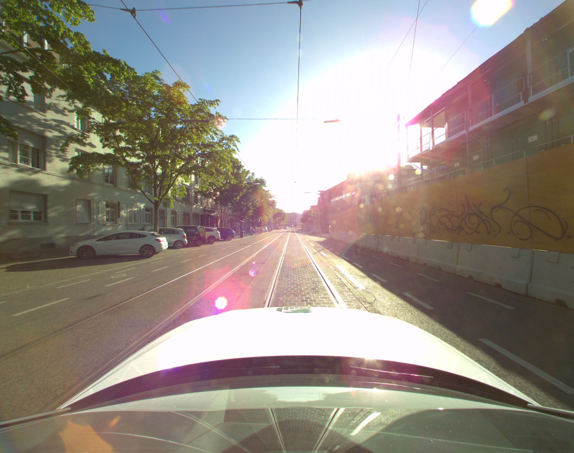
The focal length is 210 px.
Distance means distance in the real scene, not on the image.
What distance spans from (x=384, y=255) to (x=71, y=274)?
43.2ft

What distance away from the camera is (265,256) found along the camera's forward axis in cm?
1096

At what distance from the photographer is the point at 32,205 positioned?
11.7m

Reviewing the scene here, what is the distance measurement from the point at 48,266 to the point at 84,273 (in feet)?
10.0

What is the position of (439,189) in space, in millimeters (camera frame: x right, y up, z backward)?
(5122, 1232, -7397)

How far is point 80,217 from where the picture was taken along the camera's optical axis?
1433 centimetres

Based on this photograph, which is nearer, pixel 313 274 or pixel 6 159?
pixel 313 274

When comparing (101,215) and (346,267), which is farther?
(101,215)

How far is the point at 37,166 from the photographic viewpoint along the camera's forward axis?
12316 millimetres

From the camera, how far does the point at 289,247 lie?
624 inches

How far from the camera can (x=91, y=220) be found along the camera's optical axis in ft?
49.2

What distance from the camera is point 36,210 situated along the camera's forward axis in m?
12.3

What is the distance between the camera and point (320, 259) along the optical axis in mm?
9672

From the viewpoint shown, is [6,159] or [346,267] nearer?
[346,267]

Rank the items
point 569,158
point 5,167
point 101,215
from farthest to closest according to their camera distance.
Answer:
point 101,215 > point 5,167 > point 569,158

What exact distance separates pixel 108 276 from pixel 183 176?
1165 centimetres

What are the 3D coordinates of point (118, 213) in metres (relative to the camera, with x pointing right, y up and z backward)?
(-11.67, 0.77, -14.50)

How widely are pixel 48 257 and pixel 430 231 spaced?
18.3m

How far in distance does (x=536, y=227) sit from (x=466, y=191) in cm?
205

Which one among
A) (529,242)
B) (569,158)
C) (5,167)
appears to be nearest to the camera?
(569,158)

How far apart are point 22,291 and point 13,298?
100cm

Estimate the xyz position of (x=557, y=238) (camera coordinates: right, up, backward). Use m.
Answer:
(5.19, -0.27, -4.19)

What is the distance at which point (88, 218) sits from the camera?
14.8 metres
